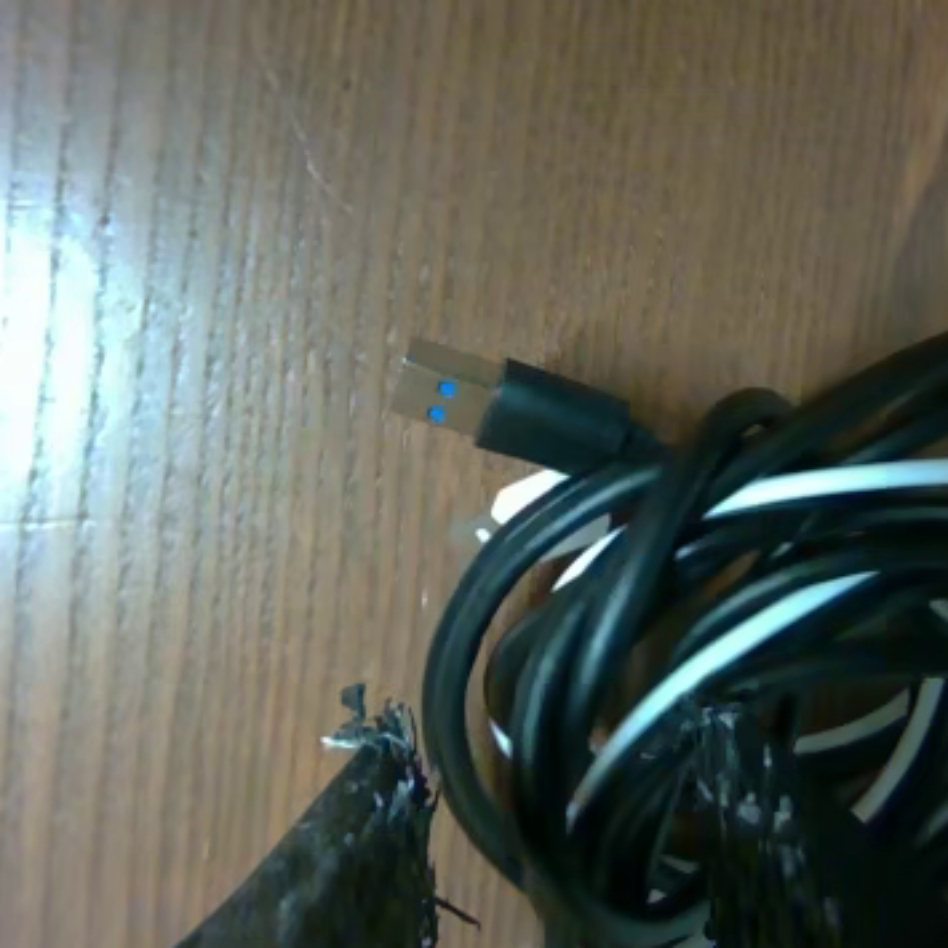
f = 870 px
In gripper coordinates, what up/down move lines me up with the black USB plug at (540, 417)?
The up/down offset of the black USB plug at (540, 417) from the tool axis, in the gripper's own frame, is 2.4 centimetres up.
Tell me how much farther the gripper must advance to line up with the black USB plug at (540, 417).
The remaining forward travel before the fingers are even with the black USB plug at (540, 417) is 5.3 centimetres.
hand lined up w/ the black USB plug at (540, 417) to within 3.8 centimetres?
yes
